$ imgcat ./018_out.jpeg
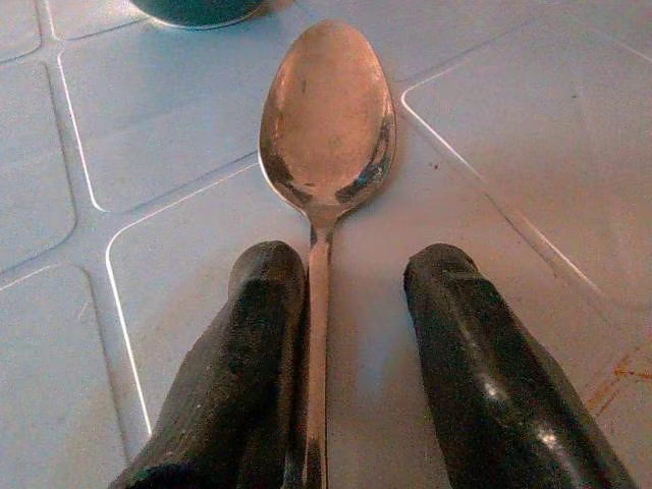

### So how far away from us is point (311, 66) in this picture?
13.4 cm

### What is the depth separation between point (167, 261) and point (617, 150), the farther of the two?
2.4 cm

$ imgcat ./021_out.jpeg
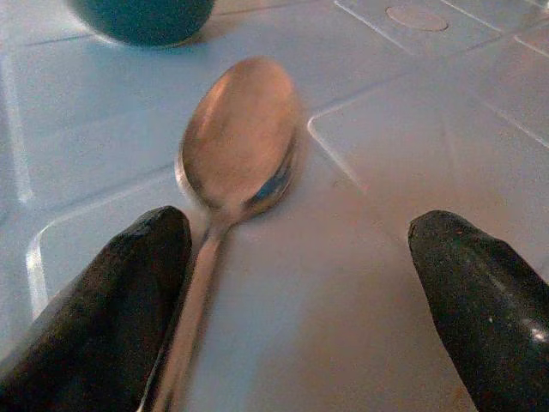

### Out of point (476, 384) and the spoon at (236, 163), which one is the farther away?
The spoon at (236, 163)

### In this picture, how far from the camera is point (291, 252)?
10.7 cm

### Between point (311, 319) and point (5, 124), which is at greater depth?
Point (5, 124)

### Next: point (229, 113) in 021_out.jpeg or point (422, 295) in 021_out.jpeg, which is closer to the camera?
Point (422, 295) in 021_out.jpeg

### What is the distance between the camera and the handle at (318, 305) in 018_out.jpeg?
10.0 cm

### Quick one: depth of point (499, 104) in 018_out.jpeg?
14.6 cm

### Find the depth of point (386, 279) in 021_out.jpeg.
10.6 cm

